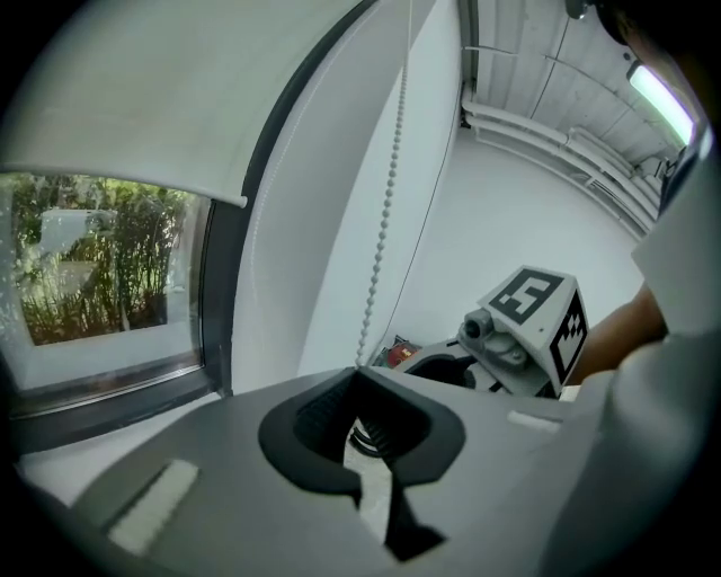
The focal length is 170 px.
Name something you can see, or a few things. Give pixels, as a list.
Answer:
- bead chain [385, 214]

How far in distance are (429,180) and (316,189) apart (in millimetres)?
662

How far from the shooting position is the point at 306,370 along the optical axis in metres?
0.299

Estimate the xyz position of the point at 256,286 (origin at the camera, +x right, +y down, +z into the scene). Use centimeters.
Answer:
(-20.4, 0.3, 31.6)

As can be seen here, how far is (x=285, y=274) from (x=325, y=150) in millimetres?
215

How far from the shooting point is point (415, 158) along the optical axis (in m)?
0.398

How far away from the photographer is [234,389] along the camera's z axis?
42.5 centimetres

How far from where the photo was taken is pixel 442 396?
0.065 m

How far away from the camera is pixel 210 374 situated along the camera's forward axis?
1.388ft

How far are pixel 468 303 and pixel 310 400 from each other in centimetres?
174.4

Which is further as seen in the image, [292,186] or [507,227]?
[507,227]

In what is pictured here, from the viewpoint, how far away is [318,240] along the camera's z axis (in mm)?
241

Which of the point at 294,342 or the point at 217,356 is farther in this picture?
the point at 217,356

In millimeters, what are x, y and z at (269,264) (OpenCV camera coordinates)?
(-160, -39, 292)

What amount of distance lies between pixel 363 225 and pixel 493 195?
6.091 ft

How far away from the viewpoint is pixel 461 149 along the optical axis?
133.7cm

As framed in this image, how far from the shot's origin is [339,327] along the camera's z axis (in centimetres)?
34.7
